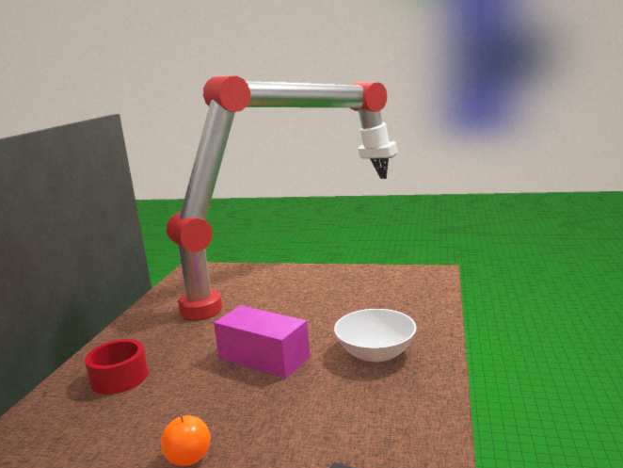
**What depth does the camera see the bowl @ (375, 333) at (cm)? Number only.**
97.5

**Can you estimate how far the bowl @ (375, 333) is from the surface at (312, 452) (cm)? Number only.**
30.5

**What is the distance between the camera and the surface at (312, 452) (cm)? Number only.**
71.3

